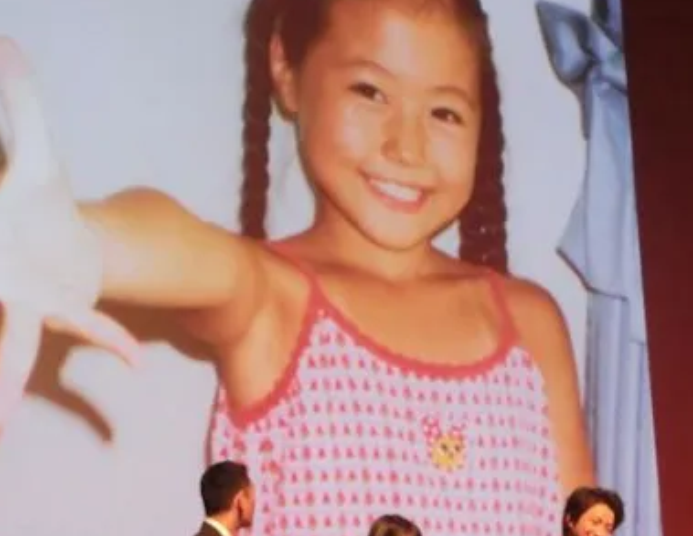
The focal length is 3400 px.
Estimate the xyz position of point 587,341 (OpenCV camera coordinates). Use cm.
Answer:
(77, 23, 1091)

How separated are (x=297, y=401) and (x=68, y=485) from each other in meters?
0.91

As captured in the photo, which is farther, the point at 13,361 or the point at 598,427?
the point at 598,427

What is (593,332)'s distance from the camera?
10953mm

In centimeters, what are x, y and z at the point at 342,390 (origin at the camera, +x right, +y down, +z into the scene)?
(-1, 36, 998)

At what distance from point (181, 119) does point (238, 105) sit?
260mm

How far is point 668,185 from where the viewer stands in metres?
11.7

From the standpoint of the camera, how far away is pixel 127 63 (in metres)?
9.72

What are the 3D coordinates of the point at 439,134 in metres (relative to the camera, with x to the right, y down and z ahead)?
(0.29, -0.41, 10.56)

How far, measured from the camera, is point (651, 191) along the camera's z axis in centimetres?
1156

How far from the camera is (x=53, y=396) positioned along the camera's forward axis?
363 inches

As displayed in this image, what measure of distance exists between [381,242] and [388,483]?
760mm

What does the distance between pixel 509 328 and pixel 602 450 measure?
1.79 ft

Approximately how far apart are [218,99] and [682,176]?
2377 mm

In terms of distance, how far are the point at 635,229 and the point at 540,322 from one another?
31.7 inches

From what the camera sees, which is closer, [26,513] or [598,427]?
[26,513]

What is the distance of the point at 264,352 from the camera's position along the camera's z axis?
32.1 ft

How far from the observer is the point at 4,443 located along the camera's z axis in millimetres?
9037

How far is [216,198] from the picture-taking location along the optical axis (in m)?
9.86

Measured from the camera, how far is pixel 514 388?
34.4 feet
